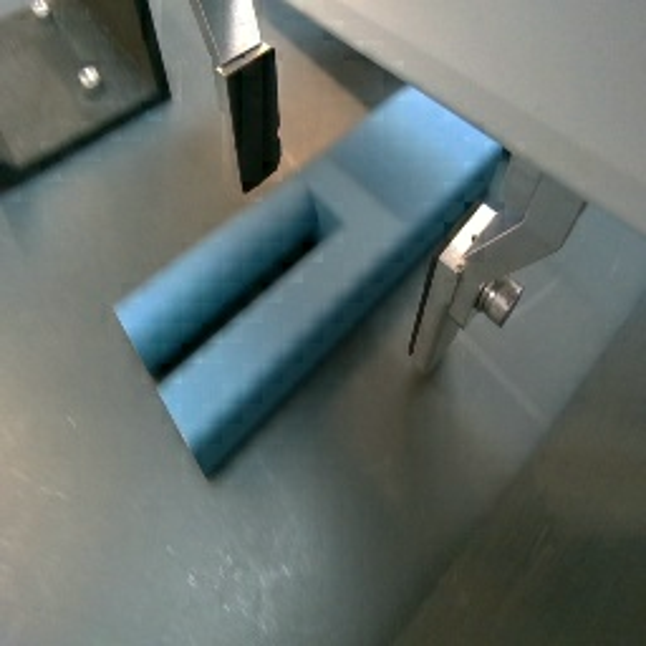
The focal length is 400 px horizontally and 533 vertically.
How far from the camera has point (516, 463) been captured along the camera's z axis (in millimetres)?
122

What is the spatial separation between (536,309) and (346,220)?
0.076 meters

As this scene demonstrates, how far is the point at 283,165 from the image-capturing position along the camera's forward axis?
0.185 metres

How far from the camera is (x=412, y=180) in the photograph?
0.150 metres

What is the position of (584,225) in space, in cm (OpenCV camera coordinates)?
(11.4, -3.1, 16.5)

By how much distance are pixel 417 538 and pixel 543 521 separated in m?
0.033

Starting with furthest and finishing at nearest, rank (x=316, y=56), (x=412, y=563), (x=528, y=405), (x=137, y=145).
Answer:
(x=316, y=56)
(x=137, y=145)
(x=528, y=405)
(x=412, y=563)

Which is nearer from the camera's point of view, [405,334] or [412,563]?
[412,563]

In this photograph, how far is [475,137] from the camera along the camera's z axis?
16.2cm

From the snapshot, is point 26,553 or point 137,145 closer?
point 26,553

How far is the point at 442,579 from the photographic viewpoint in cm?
10.2

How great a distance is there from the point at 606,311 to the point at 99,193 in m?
0.215

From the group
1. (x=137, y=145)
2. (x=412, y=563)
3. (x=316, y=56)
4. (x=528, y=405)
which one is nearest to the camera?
(x=412, y=563)

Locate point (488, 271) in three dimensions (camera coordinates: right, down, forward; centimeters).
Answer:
(4.3, -1.0, 9.9)

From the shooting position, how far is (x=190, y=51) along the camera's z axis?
231 millimetres

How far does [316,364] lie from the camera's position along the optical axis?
0.136 m

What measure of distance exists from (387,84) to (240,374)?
0.522 ft

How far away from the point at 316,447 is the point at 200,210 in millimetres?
96

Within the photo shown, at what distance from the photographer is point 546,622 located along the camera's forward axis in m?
0.084

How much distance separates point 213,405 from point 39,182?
5.52 inches

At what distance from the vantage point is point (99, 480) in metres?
0.122

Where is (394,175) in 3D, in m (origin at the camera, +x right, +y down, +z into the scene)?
(0.031, -0.043, 0.152)
